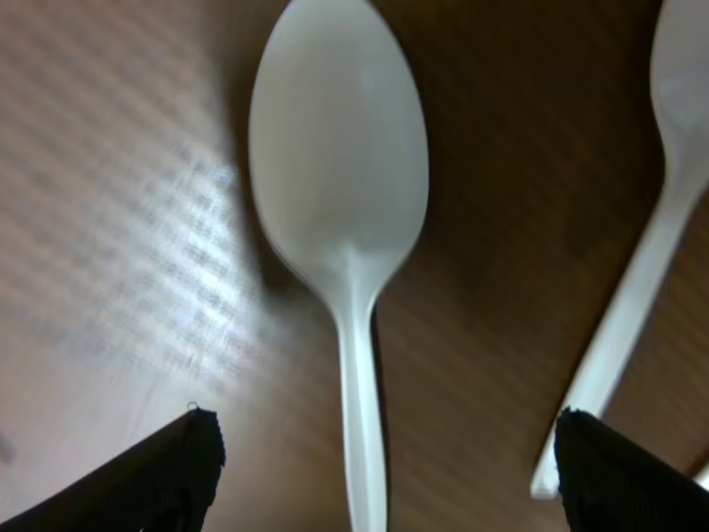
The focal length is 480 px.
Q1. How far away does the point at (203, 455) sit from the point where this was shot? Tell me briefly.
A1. Roughly 9.2 cm from the viewpoint.

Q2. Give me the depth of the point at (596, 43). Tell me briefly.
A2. 9.4 cm or so.

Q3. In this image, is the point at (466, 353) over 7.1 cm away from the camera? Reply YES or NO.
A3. YES

